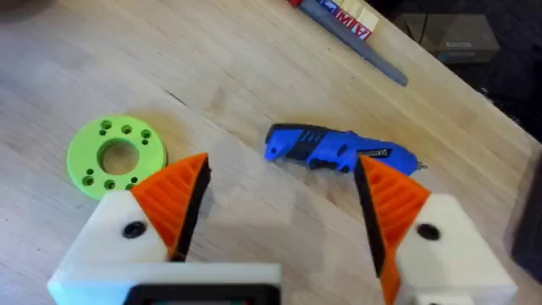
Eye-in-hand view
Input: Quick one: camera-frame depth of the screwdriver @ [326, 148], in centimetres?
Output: 34.4 cm
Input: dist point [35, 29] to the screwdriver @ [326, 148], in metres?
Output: 0.337 m
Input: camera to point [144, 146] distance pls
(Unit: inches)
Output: 12.5 in
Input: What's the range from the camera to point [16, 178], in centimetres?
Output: 29.2 cm
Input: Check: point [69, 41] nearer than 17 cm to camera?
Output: No
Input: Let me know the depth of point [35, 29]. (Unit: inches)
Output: 13.0 in
